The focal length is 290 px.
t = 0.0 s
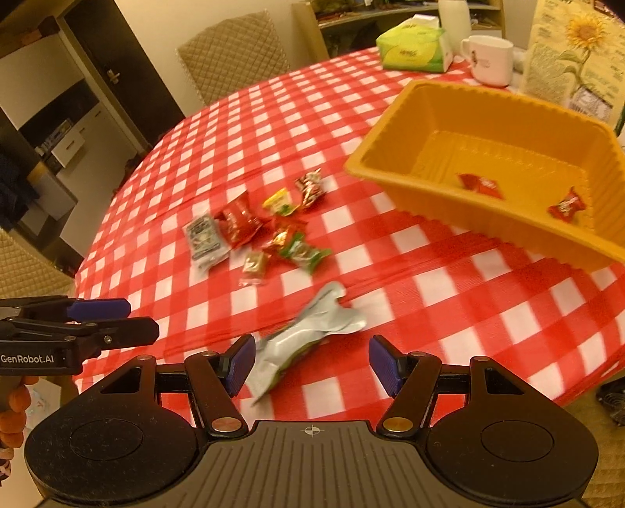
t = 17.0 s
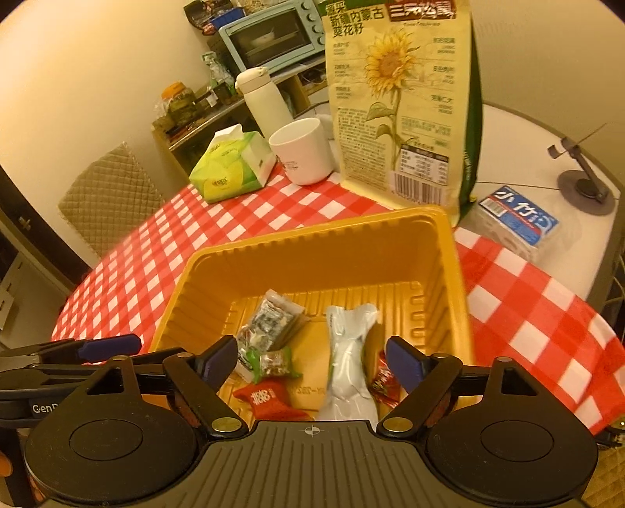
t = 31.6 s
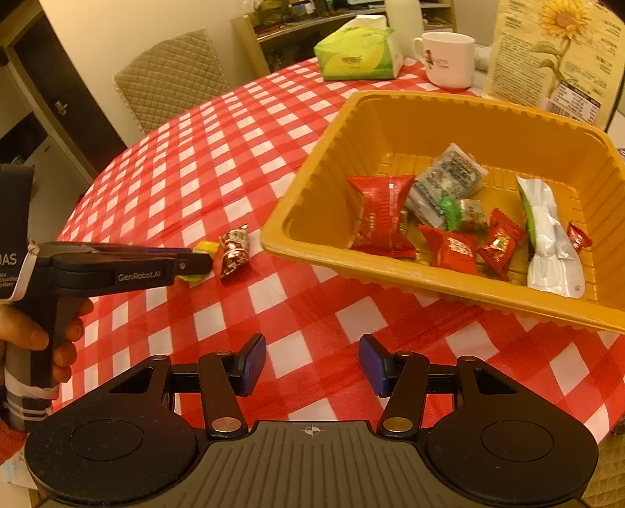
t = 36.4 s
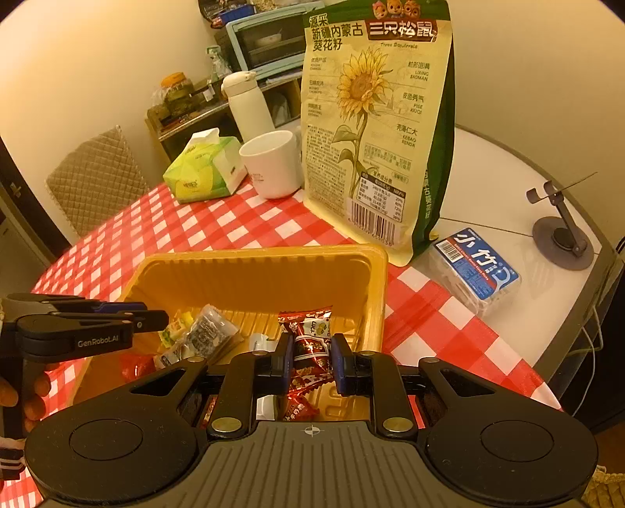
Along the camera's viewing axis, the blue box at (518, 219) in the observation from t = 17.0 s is 0.228 m out.
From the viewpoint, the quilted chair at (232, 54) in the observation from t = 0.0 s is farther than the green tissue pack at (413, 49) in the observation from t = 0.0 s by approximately 0.574 m.
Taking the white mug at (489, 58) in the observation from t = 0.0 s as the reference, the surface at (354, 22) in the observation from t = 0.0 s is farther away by 0.730 m.
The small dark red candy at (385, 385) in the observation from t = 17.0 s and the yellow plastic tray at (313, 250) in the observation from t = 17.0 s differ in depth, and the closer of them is the small dark red candy.
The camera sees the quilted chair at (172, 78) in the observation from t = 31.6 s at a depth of 0.912 m.
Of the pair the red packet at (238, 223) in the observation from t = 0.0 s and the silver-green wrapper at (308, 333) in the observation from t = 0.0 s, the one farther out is the red packet.
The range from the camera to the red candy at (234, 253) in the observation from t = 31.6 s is 0.247 m.
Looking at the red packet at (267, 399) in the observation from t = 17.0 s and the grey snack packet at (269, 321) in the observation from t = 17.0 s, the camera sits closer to the red packet.
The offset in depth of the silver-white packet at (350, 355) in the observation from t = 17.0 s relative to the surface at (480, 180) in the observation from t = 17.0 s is -0.102 m.
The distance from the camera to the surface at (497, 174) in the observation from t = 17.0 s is 0.317 m.
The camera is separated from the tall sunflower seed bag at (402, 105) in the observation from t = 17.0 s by 0.259 m.
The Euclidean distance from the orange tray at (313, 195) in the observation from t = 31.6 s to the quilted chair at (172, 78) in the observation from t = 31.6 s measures 1.174 m.
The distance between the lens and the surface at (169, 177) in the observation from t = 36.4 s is 0.484 m.
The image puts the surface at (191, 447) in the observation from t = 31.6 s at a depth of 0.047 m.
